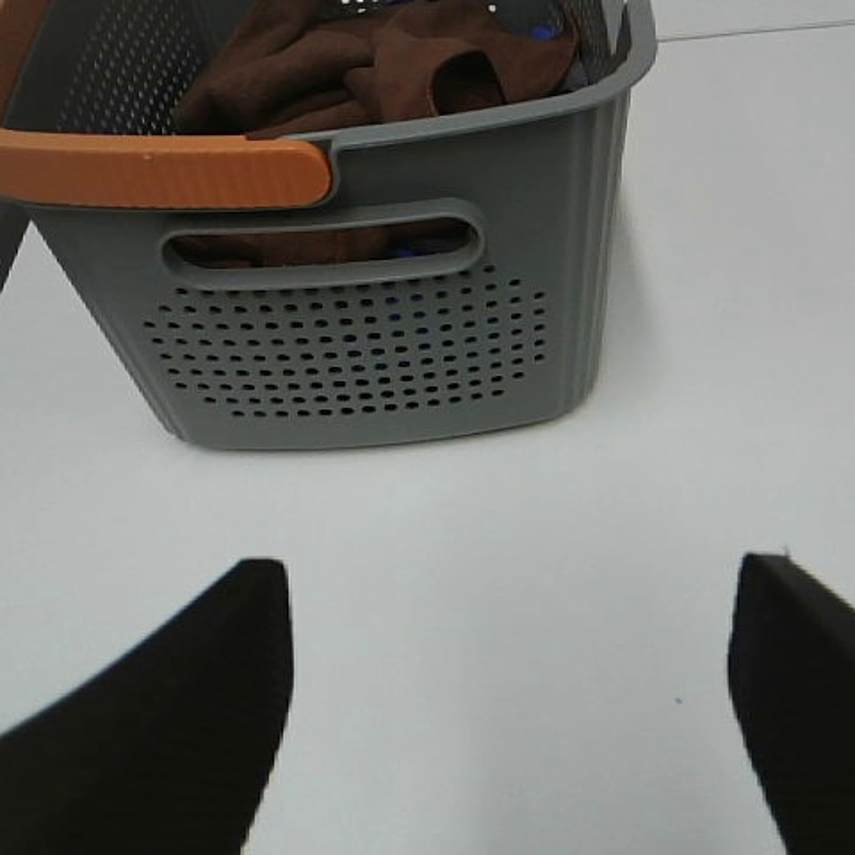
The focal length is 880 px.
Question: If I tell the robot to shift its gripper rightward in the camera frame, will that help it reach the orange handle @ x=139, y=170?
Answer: No.

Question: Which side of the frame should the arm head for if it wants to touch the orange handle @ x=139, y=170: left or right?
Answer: Left.

